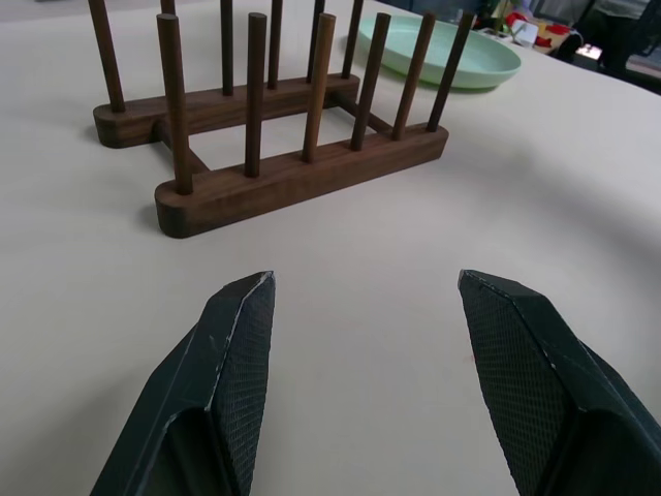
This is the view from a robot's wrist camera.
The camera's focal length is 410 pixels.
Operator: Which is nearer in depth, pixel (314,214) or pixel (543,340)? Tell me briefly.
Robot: Pixel (543,340), it seems.
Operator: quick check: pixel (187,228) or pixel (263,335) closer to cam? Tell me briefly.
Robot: Should be pixel (263,335).
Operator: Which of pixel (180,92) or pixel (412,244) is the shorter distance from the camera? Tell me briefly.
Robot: pixel (180,92)
